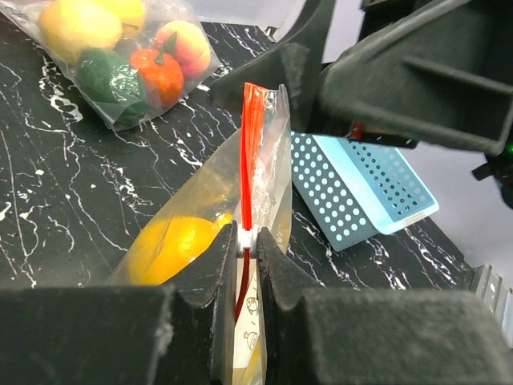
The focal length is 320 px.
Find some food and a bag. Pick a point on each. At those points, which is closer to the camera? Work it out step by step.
Food: at (74, 26), depth ≈ 35.1 cm
Bag: at (134, 55), depth ≈ 39.0 cm
Comparison: 35.1 < 39.0
Closer to the camera: food
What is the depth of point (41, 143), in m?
0.319
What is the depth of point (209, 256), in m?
0.104
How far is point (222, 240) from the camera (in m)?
0.121
